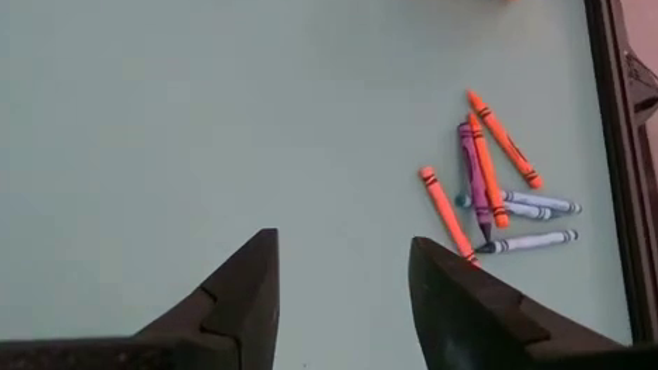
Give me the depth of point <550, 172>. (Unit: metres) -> 0.378 m
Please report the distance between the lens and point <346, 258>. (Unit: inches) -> 11.5 in
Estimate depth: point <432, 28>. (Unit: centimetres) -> 37.1 cm
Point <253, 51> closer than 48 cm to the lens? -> Yes
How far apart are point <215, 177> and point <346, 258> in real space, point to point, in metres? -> 0.097 m
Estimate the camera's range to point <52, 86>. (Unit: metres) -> 0.252 m
